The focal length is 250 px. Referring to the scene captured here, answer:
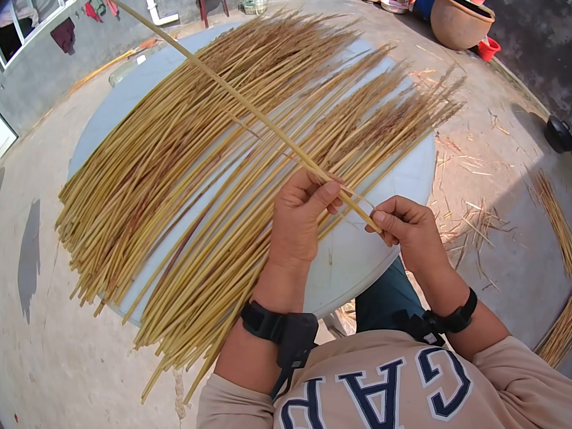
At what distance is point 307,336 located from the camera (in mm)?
243

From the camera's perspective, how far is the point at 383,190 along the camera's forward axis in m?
0.397

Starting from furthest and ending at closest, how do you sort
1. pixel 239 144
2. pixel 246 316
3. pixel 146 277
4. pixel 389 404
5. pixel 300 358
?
1. pixel 239 144
2. pixel 146 277
3. pixel 246 316
4. pixel 300 358
5. pixel 389 404

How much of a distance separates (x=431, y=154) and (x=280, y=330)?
1.364ft

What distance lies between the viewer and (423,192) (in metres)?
0.388

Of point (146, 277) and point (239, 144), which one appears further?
point (239, 144)

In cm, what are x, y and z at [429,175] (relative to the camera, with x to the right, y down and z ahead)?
(25.8, -7.3, 40.5)

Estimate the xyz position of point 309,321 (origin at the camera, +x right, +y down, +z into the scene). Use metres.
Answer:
(0.022, 0.111, 0.248)

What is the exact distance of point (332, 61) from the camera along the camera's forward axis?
519mm

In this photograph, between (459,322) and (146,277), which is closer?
(459,322)

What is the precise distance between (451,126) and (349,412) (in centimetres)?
172.4

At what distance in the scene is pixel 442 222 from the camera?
3.547ft

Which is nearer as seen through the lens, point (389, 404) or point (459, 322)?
point (389, 404)

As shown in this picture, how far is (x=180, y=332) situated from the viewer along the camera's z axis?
12.66 inches

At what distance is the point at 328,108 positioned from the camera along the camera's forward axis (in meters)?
0.462

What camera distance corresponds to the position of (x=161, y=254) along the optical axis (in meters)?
0.373

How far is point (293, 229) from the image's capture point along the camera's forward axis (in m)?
0.273

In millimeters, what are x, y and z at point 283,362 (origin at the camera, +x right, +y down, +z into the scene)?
(-8, 165, 250)

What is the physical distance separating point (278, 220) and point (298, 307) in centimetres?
11.0

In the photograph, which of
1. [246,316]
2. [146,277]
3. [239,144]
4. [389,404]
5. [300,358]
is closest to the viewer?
[389,404]

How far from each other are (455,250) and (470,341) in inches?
38.23

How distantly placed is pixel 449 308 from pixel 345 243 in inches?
7.08

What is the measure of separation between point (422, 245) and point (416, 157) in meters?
0.220
